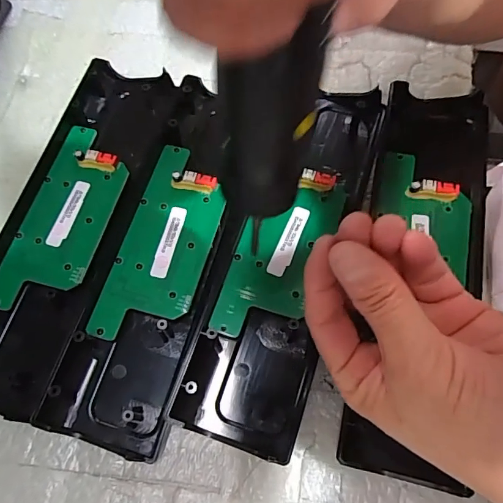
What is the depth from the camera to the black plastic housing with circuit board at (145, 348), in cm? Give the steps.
Opposite edges: (209, 92), (60, 433)
Actual size across the view: about 23.4 cm
Apparent size = sqrt((209 - 60)^2 + (433 - 92)^2) = 372 px
Focal length: about 410 px
Depth = focal length * actual size / apparent size = 410 * 23.4 / 372 = 25.8 cm
